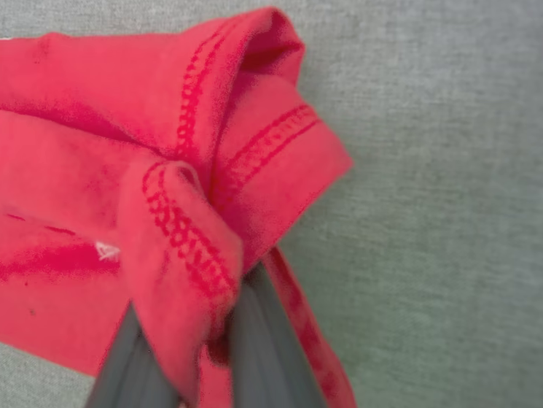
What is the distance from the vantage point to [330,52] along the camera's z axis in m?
0.120

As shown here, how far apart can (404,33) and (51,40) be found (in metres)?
0.129

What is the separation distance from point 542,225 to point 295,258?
0.229 ft

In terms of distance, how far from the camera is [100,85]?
11.0 centimetres

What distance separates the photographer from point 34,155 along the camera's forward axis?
115 millimetres

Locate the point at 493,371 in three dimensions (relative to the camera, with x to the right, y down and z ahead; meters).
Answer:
(0.064, 0.049, 0.120)

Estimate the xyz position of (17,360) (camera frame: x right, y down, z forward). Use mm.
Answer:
(-122, 77, 155)

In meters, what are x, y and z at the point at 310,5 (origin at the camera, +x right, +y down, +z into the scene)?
(0.013, -0.067, 0.120)

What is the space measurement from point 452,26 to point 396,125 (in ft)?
0.109

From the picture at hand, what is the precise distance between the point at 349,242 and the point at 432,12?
76 millimetres

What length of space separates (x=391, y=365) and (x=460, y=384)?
0.020 metres

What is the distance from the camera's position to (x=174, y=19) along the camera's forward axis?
0.127 m

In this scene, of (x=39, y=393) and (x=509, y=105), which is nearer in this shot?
(x=509, y=105)

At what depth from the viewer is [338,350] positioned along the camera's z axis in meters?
0.127

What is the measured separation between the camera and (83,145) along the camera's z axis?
112 millimetres

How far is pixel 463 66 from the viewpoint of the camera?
115 millimetres

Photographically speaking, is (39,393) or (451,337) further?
(39,393)

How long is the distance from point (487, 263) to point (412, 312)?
2.6cm

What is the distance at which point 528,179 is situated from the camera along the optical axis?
115mm

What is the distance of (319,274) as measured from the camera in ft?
0.411
